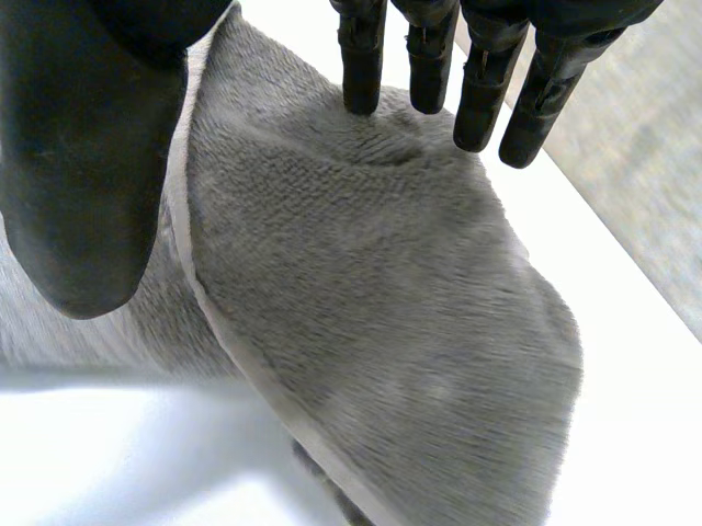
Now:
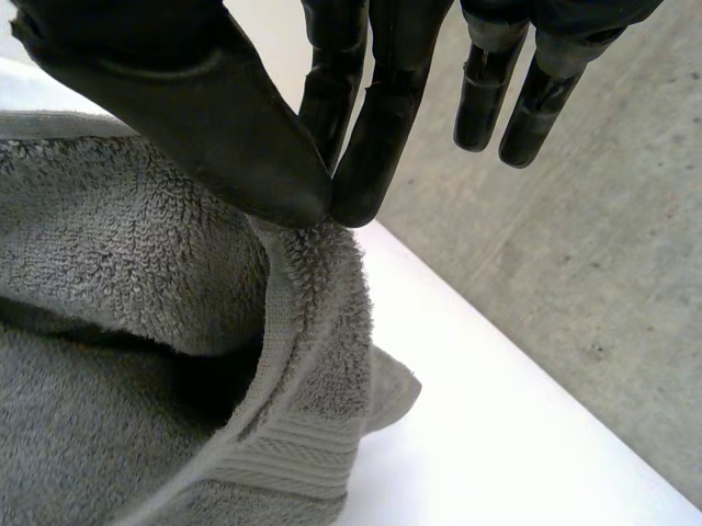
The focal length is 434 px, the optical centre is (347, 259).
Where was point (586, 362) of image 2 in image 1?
[697, 273]
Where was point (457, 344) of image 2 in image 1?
[563, 232]
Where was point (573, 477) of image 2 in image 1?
[660, 382]
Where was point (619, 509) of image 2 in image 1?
[699, 419]
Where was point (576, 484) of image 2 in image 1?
[662, 390]
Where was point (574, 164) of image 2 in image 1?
out of view
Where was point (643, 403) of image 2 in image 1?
out of view
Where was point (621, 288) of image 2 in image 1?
out of view
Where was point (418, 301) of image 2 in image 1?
[527, 179]
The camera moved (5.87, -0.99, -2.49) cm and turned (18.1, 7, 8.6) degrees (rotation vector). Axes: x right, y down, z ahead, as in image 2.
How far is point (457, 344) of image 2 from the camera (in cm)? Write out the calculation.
In image 1: (563, 232)
Lens distortion: small
Corrected for the turn = (563, 232) rotated by (-18.1, -7, -8.6) degrees = (508, 341)
Parallax in x = 508 - 457 = 51 px
Pixels from centre = 508 - 347 = 161 px
Depth = (focal length * move right - pixels from centre * move ahead) / parallax = (434 * 5.87 - 161 * (-2.49)) / 51 = (2547.58 - (-400.89)) / 51 = 2948.47 / 51 = 57.8 cm
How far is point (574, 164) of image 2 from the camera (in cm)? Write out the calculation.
In image 1: out of view, so can't triangulate
Depth ≈ 63.4 cm
